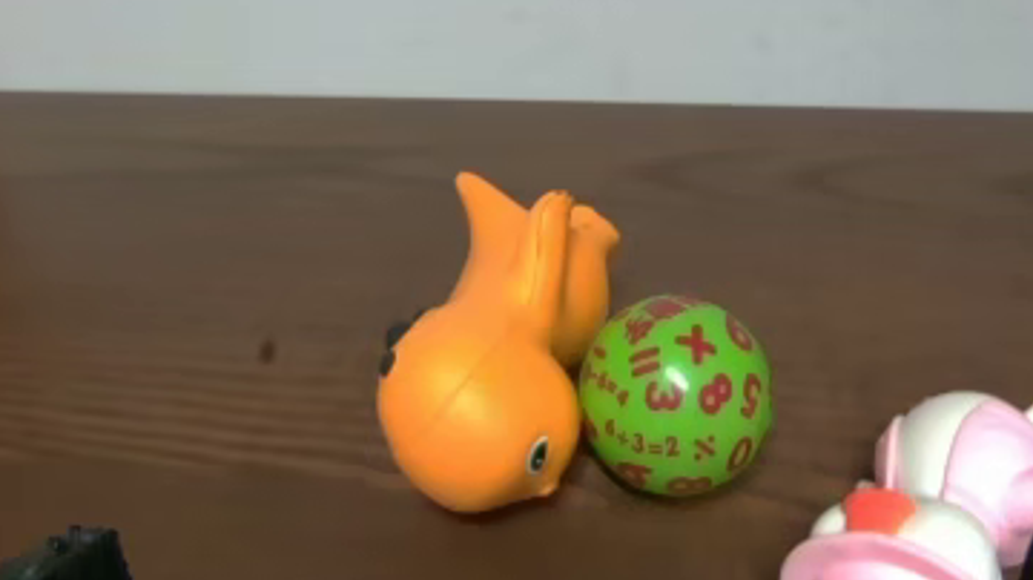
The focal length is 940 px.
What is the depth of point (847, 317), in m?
0.417
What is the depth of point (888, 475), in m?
0.285
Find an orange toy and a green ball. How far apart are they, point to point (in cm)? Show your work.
Orange toy: pixel (474, 394), depth ≈ 29.5 cm
Green ball: pixel (672, 371), depth ≈ 29.6 cm
Difference across the image ≈ 6.3 cm
Depth difference = 29.6 − 29.5 = 0.1 cm
Straight-line distance = √(difference across the image² + depth difference²) = √(6.3² + 0.1²) = 6.3 cm
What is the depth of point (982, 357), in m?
0.390
